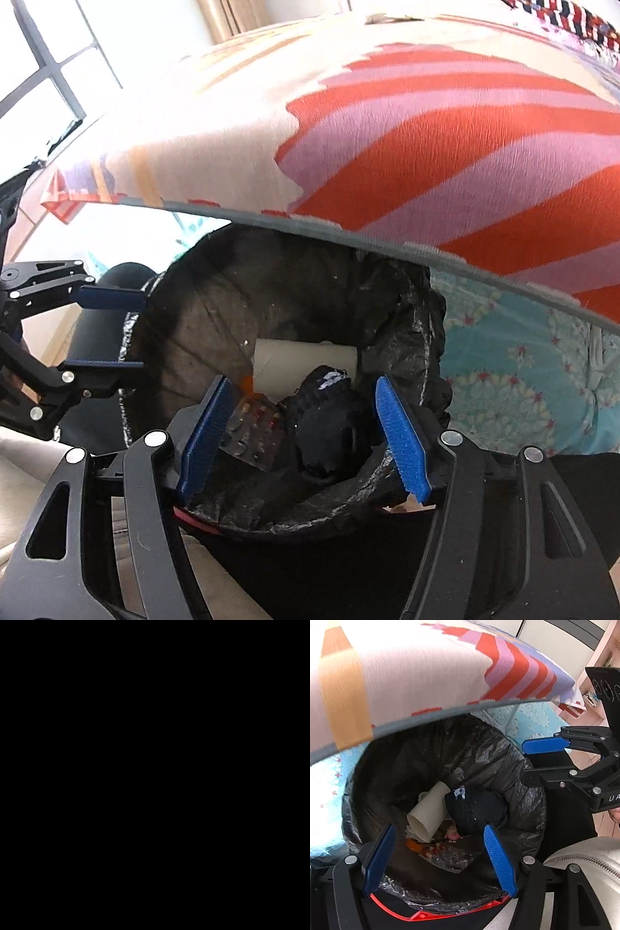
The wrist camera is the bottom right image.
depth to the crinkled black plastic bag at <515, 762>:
22.6 cm
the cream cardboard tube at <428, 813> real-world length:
10.0 cm
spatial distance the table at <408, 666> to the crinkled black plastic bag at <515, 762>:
19.6 cm
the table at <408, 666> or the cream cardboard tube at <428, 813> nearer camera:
the table
